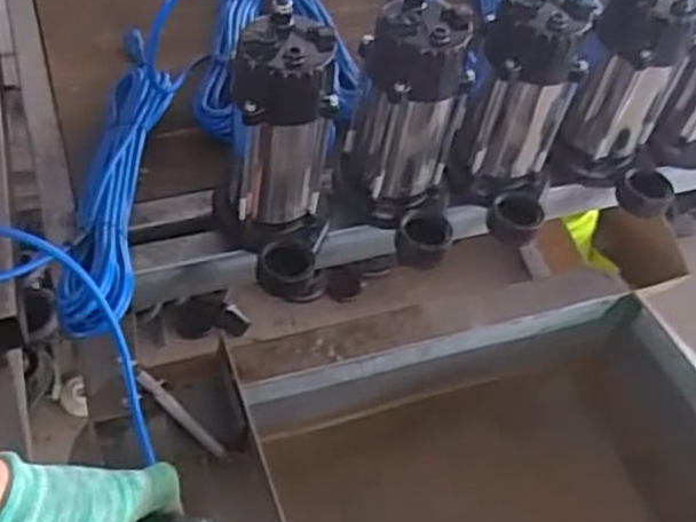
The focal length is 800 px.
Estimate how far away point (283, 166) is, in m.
0.691
